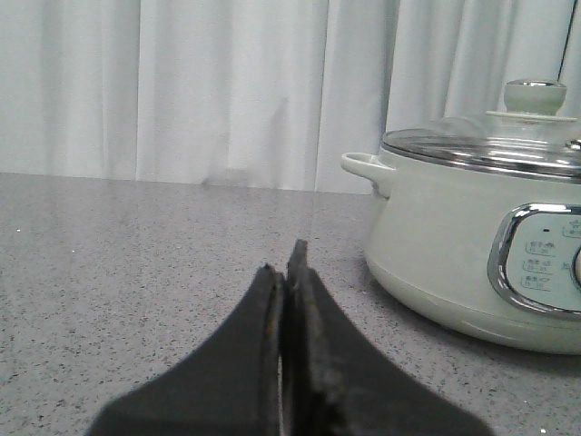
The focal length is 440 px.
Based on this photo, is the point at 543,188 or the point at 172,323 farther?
the point at 172,323

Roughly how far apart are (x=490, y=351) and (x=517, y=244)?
0.292 feet

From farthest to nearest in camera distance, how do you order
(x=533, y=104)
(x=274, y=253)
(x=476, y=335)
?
1. (x=274, y=253)
2. (x=533, y=104)
3. (x=476, y=335)

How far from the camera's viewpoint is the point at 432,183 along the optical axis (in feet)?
1.061

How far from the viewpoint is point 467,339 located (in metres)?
0.339

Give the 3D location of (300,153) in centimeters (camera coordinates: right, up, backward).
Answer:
(1.7, 7.8, -78.6)

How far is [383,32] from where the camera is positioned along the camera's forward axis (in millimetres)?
743

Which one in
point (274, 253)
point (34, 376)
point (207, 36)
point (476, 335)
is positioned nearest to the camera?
point (34, 376)

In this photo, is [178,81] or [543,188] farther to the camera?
[178,81]

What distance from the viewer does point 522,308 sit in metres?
0.294

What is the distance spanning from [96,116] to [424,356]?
2.136ft

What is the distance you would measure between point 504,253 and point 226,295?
0.221 m

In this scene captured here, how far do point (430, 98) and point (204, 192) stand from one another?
0.421 m

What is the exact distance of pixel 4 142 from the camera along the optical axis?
757 mm

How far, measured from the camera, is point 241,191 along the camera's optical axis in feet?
2.525

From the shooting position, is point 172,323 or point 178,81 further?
point 178,81

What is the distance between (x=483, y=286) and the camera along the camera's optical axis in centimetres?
30.5

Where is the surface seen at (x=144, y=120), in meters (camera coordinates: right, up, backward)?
(-0.245, 0.129, -0.746)

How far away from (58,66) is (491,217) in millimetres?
699

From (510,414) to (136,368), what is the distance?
22.6 cm

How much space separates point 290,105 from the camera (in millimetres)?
764

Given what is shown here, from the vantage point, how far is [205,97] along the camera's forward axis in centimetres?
75.3

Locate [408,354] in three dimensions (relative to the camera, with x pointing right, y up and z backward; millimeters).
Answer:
(82, -110, -314)
